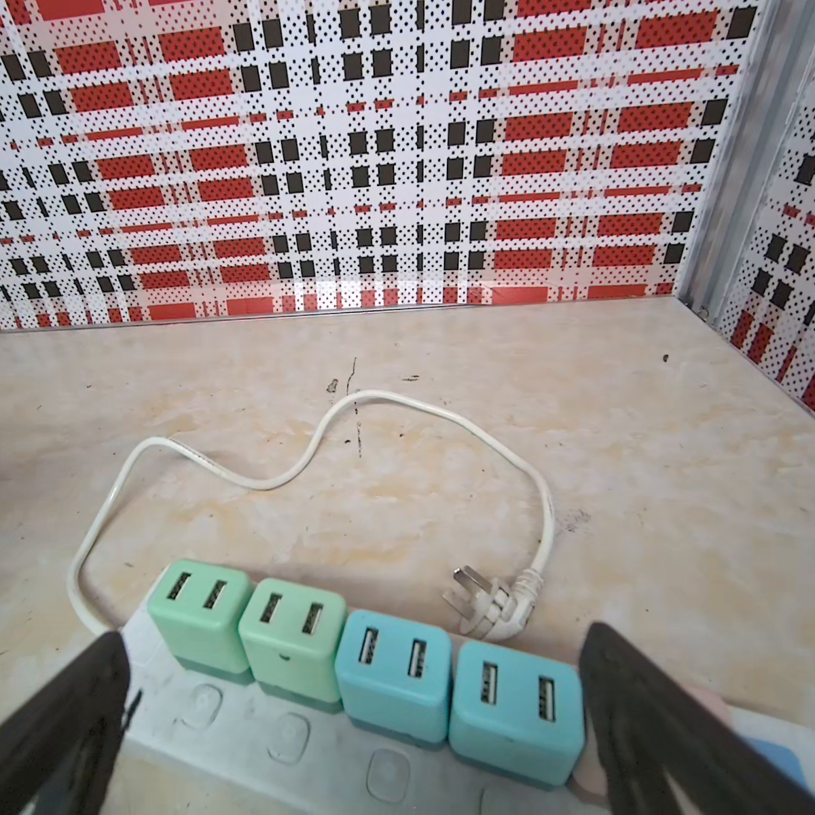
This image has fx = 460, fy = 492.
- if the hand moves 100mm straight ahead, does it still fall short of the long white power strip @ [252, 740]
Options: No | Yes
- No
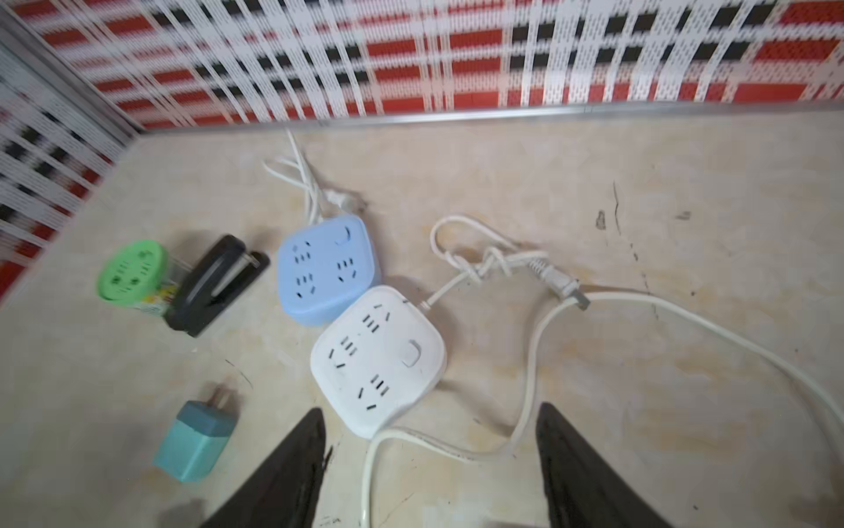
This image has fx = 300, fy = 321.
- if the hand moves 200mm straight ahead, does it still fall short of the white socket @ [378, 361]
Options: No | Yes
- No
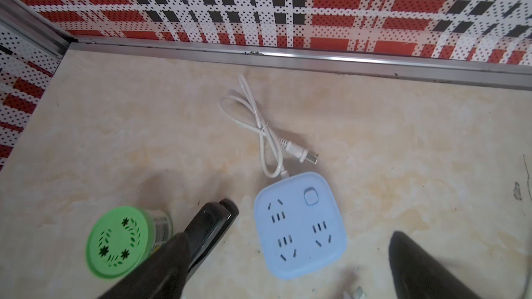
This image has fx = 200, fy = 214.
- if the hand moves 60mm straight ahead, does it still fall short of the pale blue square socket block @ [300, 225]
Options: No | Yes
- Yes
